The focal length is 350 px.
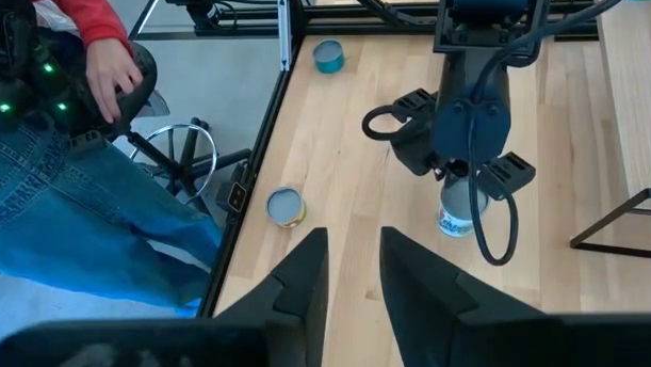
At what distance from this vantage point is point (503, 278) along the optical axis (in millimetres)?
486

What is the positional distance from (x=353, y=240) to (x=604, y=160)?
40.9 cm

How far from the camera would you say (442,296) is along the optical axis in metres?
0.07

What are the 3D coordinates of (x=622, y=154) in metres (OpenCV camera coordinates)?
(0.334, -0.033, 0.381)

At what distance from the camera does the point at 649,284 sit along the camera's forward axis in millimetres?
446

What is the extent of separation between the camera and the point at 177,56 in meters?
2.15

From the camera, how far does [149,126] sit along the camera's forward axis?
69.61 inches

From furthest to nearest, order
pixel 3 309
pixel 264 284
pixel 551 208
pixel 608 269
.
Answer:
pixel 3 309 > pixel 551 208 > pixel 608 269 > pixel 264 284

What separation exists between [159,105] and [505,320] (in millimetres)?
1658

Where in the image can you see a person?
[80, 187]

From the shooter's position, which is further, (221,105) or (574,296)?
(221,105)

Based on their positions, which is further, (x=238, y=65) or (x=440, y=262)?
(x=238, y=65)

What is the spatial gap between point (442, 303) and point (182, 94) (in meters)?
2.16

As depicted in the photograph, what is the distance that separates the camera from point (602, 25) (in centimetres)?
46.1

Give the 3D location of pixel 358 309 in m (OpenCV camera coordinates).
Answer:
(0.049, 0.188, 0.510)

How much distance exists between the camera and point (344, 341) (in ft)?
1.62

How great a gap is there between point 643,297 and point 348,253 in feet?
1.28

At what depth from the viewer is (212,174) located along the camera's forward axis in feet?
5.29
